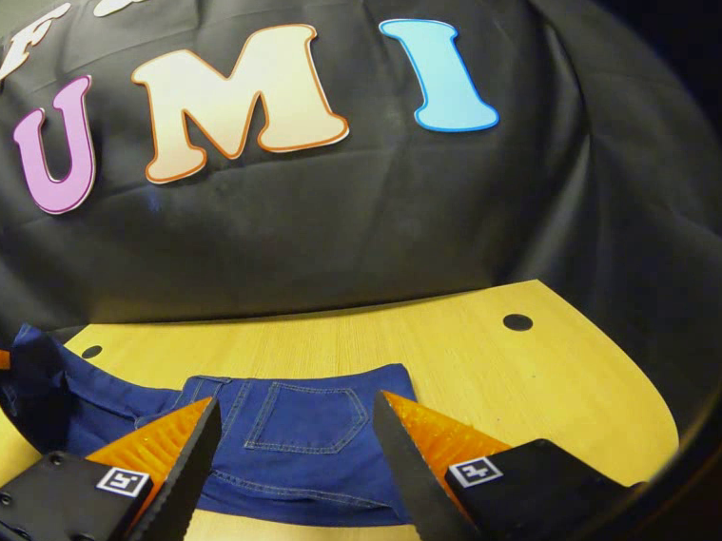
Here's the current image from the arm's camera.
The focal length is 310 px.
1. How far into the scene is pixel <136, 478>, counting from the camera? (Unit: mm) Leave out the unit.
49
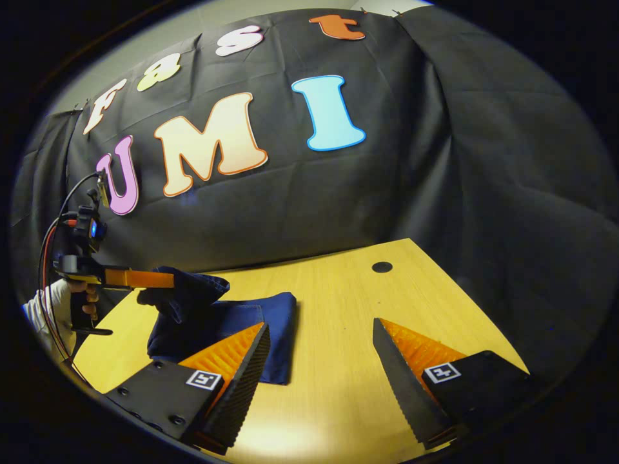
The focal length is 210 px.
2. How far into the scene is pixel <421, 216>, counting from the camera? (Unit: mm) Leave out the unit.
621
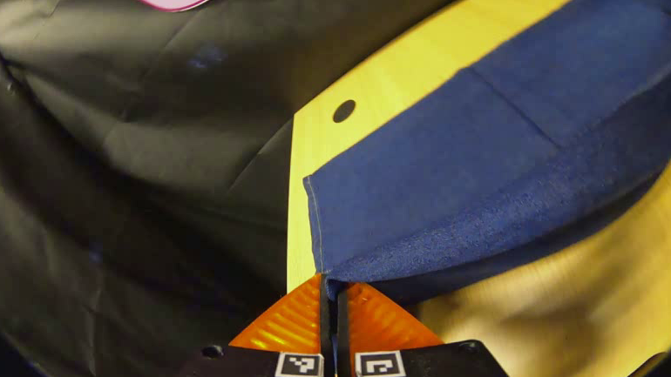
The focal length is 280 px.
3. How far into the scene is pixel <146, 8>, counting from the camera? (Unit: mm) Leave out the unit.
351
